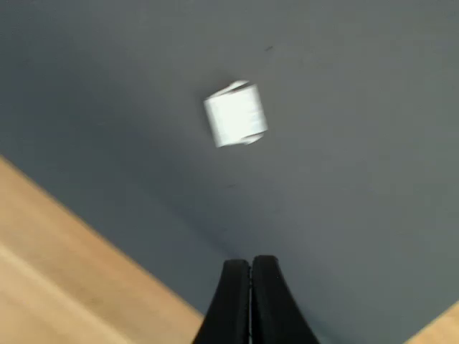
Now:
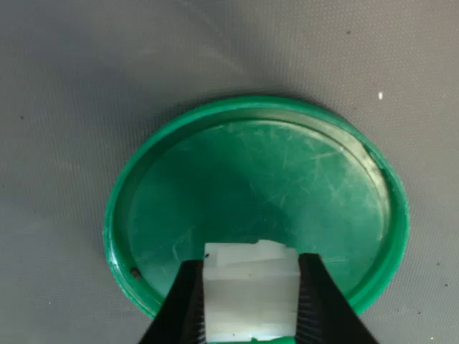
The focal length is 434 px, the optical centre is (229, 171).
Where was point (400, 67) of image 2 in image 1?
out of view
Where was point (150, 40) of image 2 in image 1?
out of view
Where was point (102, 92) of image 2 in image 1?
out of view
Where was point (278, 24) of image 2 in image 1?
out of view
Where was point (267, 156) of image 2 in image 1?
out of view
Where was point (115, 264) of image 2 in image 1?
out of view
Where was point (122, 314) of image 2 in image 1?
out of view
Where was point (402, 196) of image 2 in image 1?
out of view
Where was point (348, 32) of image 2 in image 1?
out of view
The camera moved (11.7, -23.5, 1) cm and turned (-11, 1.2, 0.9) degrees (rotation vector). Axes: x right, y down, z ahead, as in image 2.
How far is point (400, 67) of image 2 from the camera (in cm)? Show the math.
Match in image 1: out of view, so can't triangulate
Depth by eye ≈ 11.2 cm
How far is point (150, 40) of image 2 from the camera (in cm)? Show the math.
Match in image 1: out of view, so can't triangulate
Depth by eye ≈ 10.7 cm
